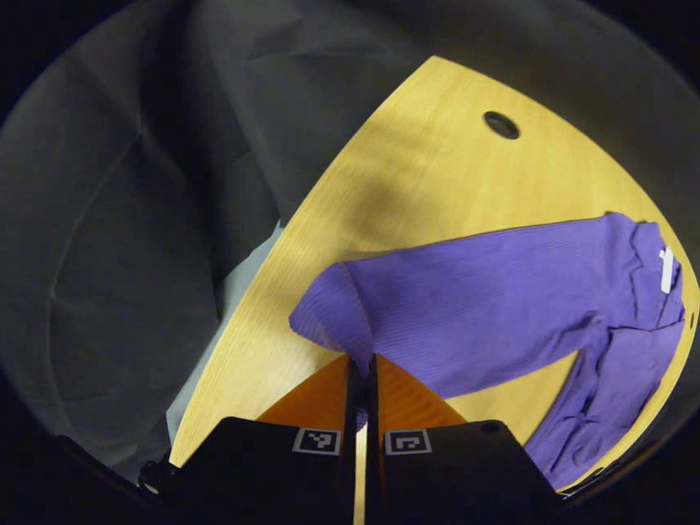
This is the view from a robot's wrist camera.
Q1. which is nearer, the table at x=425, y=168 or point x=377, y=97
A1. the table at x=425, y=168

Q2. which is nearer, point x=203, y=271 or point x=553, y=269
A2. point x=553, y=269

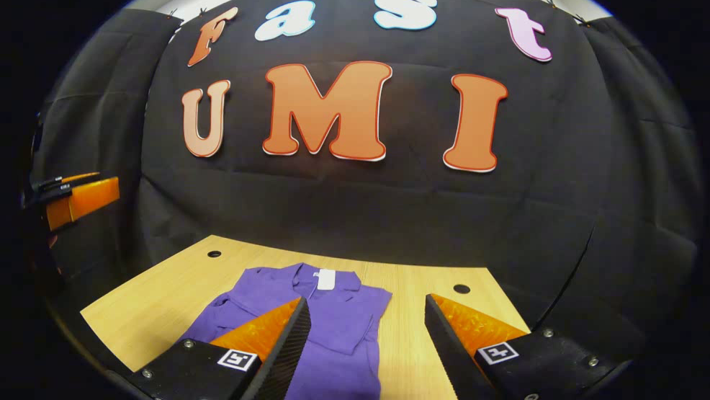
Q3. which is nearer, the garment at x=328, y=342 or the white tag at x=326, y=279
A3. the garment

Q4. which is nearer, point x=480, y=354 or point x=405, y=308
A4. point x=480, y=354

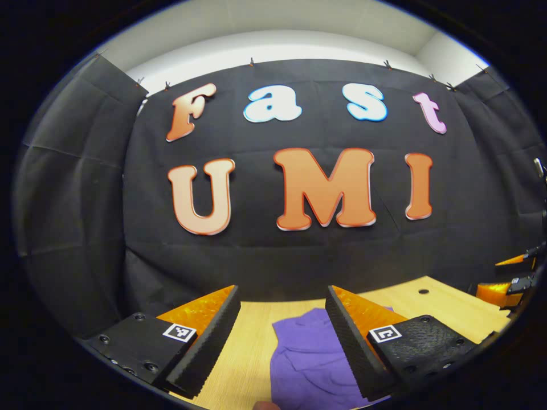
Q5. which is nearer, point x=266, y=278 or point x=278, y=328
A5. point x=278, y=328

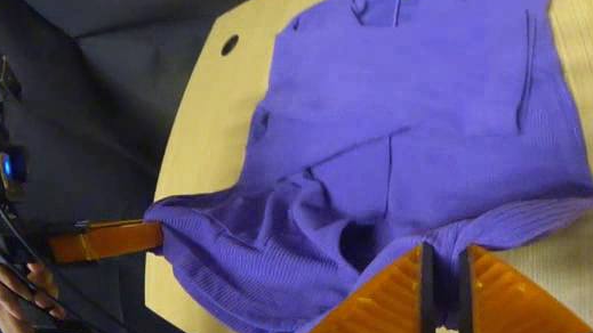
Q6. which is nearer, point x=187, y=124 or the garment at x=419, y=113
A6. the garment at x=419, y=113

